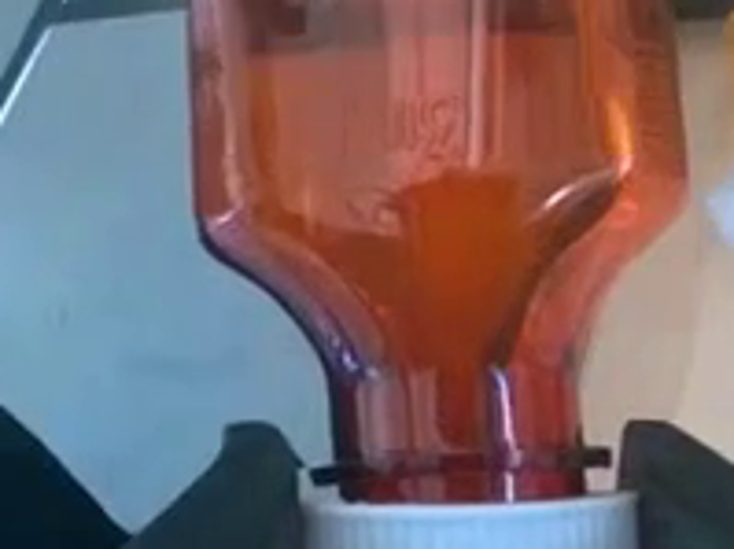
[INFO] the point at column 440, row 16-the point at column 204, row 396 closer to camera: The point at column 440, row 16.
[INFO] the point at column 119, row 281 ↔ the point at column 440, row 16 distance: 189.6 cm.
[INFO] straight-line distance the point at column 496, row 263 to the point at column 204, row 396: 168.0 cm.
[INFO] depth of the point at column 23, row 230: 212.1 cm.
[INFO] the point at column 381, row 215 depth from viewpoint: 8.7 cm.
[INFO] the point at column 496, row 263 distance from viewpoint: 8.7 cm.
[INFO] camera range to the point at column 119, row 281: 194.0 cm.
